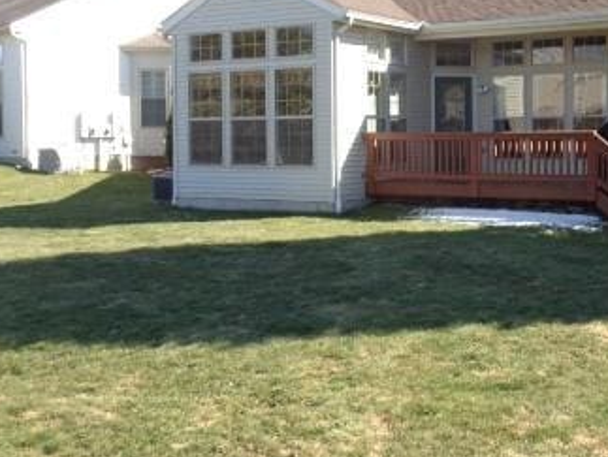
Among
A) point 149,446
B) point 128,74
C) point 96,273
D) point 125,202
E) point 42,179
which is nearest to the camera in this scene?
point 149,446

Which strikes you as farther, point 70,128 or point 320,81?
point 70,128

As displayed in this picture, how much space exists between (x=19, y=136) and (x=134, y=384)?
1554 centimetres

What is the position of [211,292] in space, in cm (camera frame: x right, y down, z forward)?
(-77, 53, 722)

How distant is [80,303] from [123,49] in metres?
15.0

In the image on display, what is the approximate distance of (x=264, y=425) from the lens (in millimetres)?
4344

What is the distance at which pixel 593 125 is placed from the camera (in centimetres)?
1364

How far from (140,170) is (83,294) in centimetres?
1384

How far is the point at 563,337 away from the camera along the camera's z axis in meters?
5.52

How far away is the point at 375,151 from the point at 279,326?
7.50 metres

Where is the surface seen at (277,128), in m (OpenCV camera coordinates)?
(-0.41, -1.60, 13.22)

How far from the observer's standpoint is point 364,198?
13.3 m

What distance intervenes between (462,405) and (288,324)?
6.38ft

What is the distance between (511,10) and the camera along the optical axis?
1358 cm

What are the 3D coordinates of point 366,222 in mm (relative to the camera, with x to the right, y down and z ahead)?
(865, -83, 11408)

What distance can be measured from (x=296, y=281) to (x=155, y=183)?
8095mm

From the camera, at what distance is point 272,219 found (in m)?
12.2

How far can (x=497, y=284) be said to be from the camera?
23.2 ft

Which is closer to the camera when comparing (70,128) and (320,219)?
(320,219)

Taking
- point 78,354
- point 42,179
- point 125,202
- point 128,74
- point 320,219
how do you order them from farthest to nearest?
point 128,74
point 42,179
point 125,202
point 320,219
point 78,354

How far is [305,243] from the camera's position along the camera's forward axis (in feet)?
31.3

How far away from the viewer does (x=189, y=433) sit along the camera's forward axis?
14.2ft

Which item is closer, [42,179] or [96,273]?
[96,273]
